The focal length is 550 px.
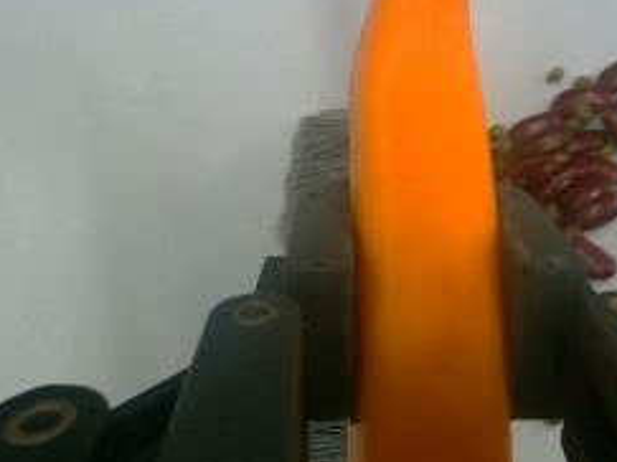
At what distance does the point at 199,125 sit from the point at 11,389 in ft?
0.282

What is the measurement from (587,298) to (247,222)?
0.099 meters

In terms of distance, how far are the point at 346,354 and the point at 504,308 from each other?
0.081ft

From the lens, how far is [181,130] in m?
0.163

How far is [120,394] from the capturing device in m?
0.148

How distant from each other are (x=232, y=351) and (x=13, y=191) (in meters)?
0.127

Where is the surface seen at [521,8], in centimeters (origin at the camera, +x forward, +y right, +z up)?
(15.5, 6.2, 6.5)

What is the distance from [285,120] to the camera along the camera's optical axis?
0.158 meters

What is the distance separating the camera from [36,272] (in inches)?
6.29

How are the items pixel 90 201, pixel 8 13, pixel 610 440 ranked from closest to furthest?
1. pixel 610 440
2. pixel 90 201
3. pixel 8 13

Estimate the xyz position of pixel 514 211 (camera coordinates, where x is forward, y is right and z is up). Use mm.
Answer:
(89, 34, 3)

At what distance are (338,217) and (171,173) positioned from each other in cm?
8.1

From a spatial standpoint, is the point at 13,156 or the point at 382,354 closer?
the point at 382,354

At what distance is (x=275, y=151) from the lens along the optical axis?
0.157m

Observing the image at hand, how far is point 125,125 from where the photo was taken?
16.6 centimetres

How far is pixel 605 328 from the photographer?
6.5 cm

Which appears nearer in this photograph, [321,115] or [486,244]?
[486,244]

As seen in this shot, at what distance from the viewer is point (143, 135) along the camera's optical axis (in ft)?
0.540

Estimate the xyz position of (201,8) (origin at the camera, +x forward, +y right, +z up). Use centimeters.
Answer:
(17.2, -3.2, 6.8)

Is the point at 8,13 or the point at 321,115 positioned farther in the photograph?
the point at 8,13

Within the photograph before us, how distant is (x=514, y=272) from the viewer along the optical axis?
0.077 metres

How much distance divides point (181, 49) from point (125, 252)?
63 mm

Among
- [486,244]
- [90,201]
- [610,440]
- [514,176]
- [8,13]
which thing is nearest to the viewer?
[610,440]
